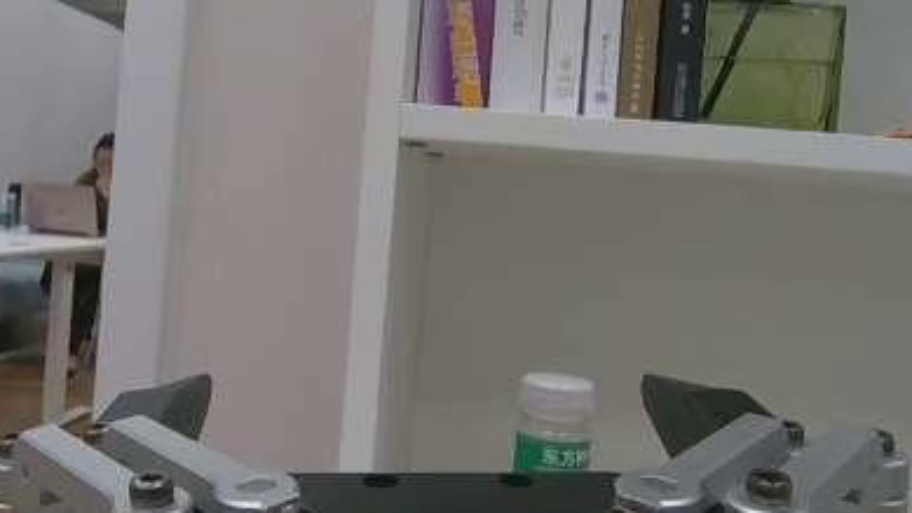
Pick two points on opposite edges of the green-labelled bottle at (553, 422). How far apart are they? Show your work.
Actual size: about 3.8 cm
Edges: (518, 421), (590, 425)
Apparent size = sqrt((590 - 518)^2 + (425 - 421)^2) = 72 px
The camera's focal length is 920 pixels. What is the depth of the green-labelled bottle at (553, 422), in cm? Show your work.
Distance from the camera = focal length * actual size / apparent size = 920 * 3.8 / 72 = 48.6 cm
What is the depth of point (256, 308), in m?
0.747
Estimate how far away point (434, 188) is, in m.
0.712
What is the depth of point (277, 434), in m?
0.743
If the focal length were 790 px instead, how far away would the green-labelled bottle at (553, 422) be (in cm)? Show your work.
Distance from the camera = focal length * actual size / apparent size = 790 * 3.8 / 72 = 41.7 cm
